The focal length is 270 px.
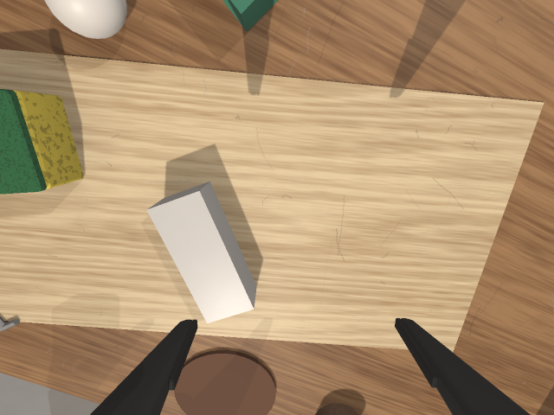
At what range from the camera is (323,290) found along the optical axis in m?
0.23

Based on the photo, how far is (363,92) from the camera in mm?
183

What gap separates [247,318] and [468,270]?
7.56 inches

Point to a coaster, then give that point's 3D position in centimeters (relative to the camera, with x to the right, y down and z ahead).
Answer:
(225, 385), at (-4.9, 17.1, 26.0)

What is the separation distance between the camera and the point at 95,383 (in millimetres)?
264

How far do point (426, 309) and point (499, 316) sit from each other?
0.07 m

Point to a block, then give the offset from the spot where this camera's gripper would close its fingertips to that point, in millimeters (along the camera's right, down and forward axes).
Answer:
(205,252), offset (-58, -18, 73)

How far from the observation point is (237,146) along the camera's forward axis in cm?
19.4

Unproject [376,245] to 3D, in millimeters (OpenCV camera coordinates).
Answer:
(80, 30, 218)

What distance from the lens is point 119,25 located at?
0.517ft

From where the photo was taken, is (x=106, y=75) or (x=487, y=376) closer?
(x=106, y=75)

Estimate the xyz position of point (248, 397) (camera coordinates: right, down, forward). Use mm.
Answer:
(-28, 186, 264)

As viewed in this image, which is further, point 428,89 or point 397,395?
point 397,395

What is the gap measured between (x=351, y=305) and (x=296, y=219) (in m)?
0.09

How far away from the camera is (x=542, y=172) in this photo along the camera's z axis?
7.91 inches

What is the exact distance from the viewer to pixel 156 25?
17.2 centimetres

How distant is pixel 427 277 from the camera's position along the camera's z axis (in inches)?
8.92

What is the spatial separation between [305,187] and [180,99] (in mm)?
107
